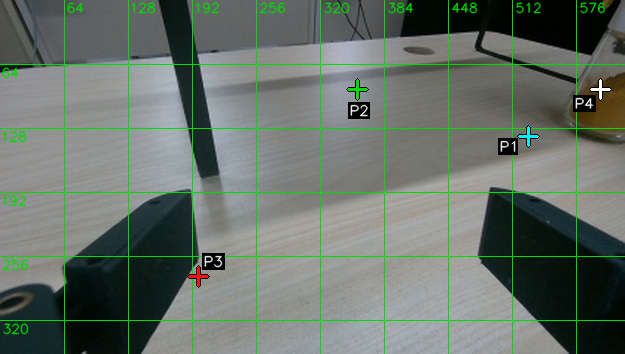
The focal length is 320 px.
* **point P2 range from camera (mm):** 315
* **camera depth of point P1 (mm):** 246
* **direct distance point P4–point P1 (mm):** 51
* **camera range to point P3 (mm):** 130
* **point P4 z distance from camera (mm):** 221
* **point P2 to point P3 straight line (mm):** 242
